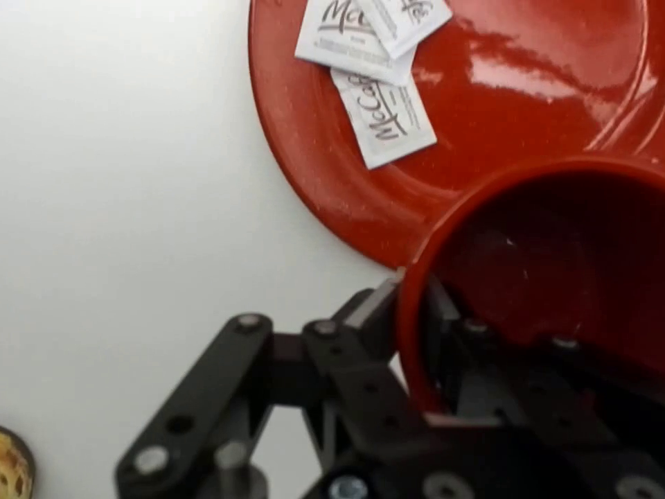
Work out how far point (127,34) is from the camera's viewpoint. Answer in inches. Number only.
11.3
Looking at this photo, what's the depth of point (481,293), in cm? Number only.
21.7
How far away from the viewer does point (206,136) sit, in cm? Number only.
29.9
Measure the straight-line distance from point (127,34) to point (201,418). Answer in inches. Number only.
10.4
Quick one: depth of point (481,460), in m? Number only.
0.089
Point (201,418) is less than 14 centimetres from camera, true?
Yes.
